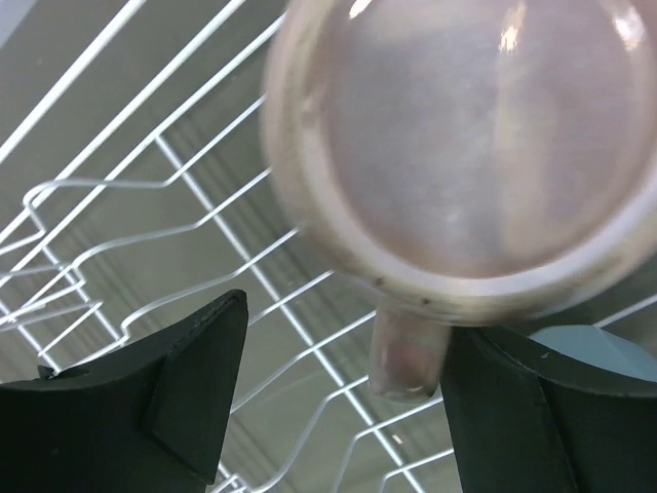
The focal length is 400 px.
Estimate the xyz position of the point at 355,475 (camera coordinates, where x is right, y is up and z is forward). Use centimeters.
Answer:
(1.5, -15.4, 26.9)

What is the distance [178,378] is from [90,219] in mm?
210

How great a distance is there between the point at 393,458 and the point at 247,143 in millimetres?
215

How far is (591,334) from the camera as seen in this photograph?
7.58 inches

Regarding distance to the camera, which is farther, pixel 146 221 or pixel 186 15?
pixel 146 221

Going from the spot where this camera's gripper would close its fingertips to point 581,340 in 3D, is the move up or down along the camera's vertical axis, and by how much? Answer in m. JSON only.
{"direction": "down", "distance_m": 0.024}

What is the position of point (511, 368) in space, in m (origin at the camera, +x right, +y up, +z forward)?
(0.035, -0.024, 0.078)

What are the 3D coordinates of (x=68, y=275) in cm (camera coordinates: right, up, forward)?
(-18.0, -1.9, 26.8)

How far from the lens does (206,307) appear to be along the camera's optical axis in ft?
0.410

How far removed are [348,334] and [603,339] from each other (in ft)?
0.429

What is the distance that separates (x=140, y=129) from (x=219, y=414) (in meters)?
0.179

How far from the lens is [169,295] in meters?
0.259

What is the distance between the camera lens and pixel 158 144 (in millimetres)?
229

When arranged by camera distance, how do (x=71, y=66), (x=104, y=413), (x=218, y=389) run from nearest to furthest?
(x=104, y=413) < (x=218, y=389) < (x=71, y=66)

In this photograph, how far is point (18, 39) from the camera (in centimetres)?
23.0

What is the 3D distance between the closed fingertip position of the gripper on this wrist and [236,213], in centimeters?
10.8

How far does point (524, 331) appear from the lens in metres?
0.203

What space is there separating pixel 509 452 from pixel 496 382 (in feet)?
0.044

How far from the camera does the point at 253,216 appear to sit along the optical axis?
0.758 feet

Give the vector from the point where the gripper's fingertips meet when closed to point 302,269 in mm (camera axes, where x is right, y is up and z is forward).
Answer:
(-19, 6, 85)

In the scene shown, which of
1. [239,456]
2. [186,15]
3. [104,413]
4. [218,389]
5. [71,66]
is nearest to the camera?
[104,413]

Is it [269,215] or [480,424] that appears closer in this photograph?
[480,424]

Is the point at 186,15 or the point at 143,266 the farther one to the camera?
the point at 143,266

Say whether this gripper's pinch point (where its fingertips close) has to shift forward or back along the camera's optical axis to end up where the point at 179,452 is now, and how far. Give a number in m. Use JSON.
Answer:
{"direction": "back", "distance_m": 0.060}

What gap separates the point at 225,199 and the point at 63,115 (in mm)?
112

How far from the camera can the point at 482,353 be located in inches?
3.65

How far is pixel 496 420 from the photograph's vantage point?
3.38 inches
